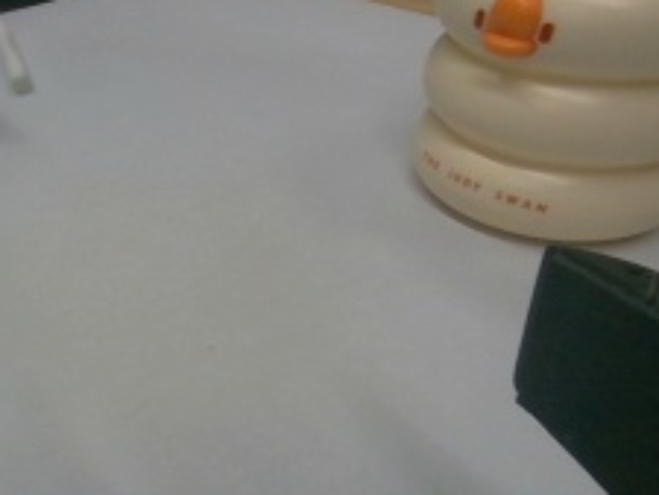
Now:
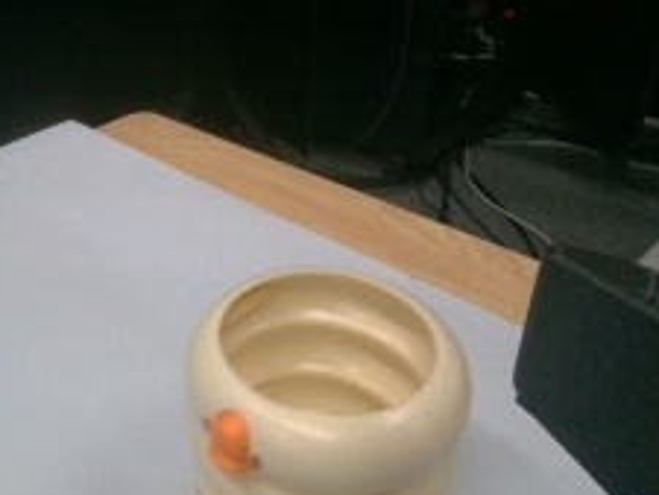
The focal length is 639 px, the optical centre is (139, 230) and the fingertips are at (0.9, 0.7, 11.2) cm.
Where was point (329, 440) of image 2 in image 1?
[634, 4]
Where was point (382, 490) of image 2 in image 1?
out of view
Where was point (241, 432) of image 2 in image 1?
out of view
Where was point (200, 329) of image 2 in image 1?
out of view
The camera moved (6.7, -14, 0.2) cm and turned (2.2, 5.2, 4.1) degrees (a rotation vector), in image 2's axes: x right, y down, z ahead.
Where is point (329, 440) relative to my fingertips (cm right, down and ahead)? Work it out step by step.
In image 1: (634, 4)
Lens distortion: small
With the camera's turn undone = (634, 4) rotated by (-2.2, -5.2, -4.1) degrees = (527, 14)
Parallax in y = 14 - 440 = -426 px
Pixels from centre = 14 - 230 = -216 px
Depth = (focal length × move down - pixels from centre × move ahead) / parallax = (639 × (-14) - (-216) × 0.2) / (-426) = (-8946 - (-43.2)) / (-426) = -8902.8 / (-426) = 20.9 cm
Right of the camera = (x - centre x) × depth / focal length = (329 - 139) × 20.9 / 639 = 6.2 cm
Down from the camera = (y - centre y) × depth / focal length = (440 - 230) × 20.9 / 639 = 6.9 cm
From the fingertips = (right, down, depth) - fingertips = (6.2, 6.9, 20.9) - (0.9, 0.7, 11.2) = (5.3, 6.2, 9.7) cm
Between the fingers? no
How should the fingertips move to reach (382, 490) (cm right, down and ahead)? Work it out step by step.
In image 1: out of view, so can't triangulate
Estimated depth ≈ 20.8 cm
Right of the camera = (x - centre x) × depth / focal length = (382 - 139) × 20.8 / 639 = 7.9 cm
Down from the camera = (y - centre y) × depth / focal length = (490 - 230) × 20.8 / 639 = 8.5 cm
From the fingertips = (right, down, depth) - fingertips = (7.9, 8.5, 20.8) - (0.9, 0.7, 11.2) = (7.0, 7.8, 9.6) cm
Between the fingers? no
